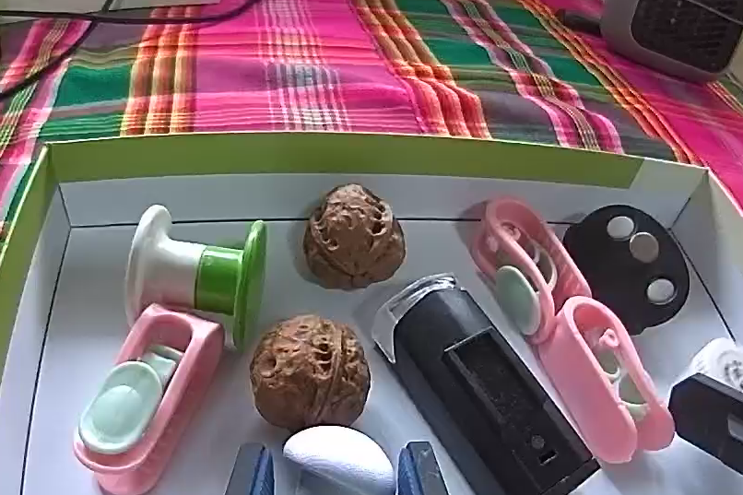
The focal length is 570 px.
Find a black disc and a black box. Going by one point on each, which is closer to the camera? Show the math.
Black disc: pixel (634, 266), depth ≈ 16.8 cm
Black box: pixel (487, 400), depth ≈ 12.9 cm
Compare the depths: 12.9 < 16.8
Closer: black box
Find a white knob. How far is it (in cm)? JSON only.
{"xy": [339, 469], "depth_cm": 11.1}
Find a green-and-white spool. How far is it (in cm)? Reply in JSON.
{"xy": [201, 271], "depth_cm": 13.8}
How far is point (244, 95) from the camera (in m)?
0.236
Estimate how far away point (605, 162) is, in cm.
18.2
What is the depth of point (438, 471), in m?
0.108
